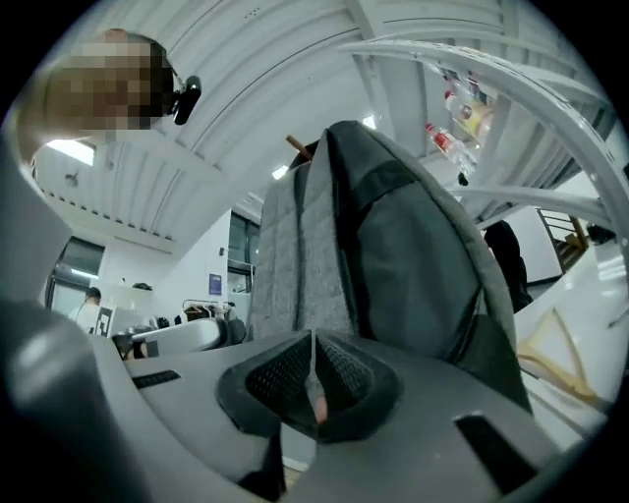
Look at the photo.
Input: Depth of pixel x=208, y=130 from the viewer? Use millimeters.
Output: Around 974mm
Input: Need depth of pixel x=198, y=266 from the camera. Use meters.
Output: Around 2.550m
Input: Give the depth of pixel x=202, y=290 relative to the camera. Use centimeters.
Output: Around 244.6cm
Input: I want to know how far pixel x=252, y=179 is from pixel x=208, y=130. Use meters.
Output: Around 0.701m
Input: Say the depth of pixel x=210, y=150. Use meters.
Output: Around 1.153m
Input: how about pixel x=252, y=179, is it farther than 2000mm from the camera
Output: Nope
